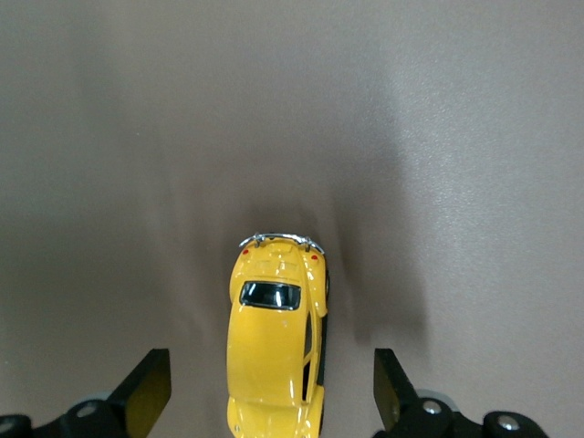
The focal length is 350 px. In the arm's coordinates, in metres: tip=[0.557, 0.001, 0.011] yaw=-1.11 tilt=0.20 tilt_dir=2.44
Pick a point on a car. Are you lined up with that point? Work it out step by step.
Car: at (276, 343)
Spot straight below the gripper: (272, 356)
Error right in the picture ≈ 0.005 m
Error up in the picture ≈ 0.014 m
Picture right, in the arm's axes = (cos(yaw), sin(yaw)) = (cos(-1.11), sin(-1.11)) = (0.445, -0.896)
Picture up, in the arm's axes = (-sin(yaw), cos(yaw)) = (0.896, 0.445)
Move = error right × picture right + error up × picture up = 0.005 × (0.445, -0.896) + 0.014 × (0.896, 0.445) = (0.015, 0.002) m
New position = tip + move = (0.557, 0.001) + (0.015, 0.002) = (0.572, 0.003) m
Length of the move = √(0.015² + 0.002²) = 0.015 m
Lined up (within 0.02 m)? 0.015 < 0.02, so yes
